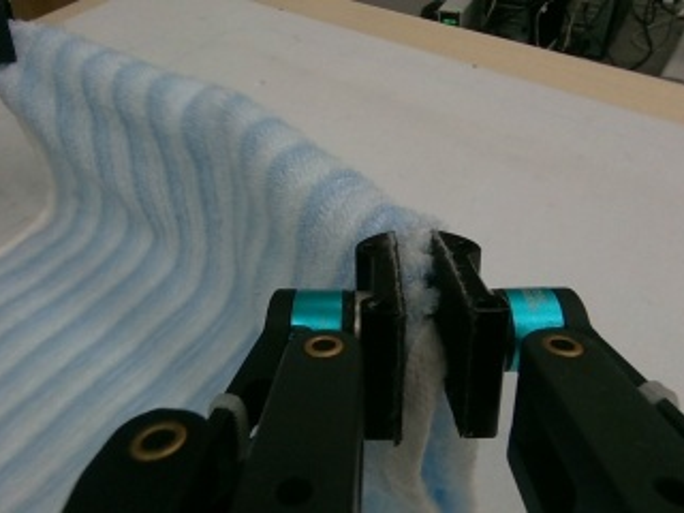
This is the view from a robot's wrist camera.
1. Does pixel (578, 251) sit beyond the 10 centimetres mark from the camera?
Yes.
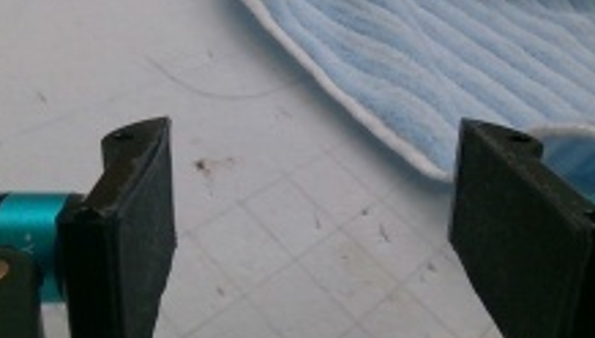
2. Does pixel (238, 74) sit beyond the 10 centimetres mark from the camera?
Yes.
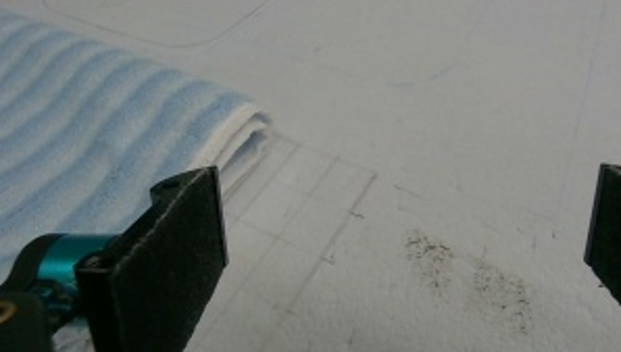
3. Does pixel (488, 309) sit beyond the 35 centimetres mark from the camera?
No.
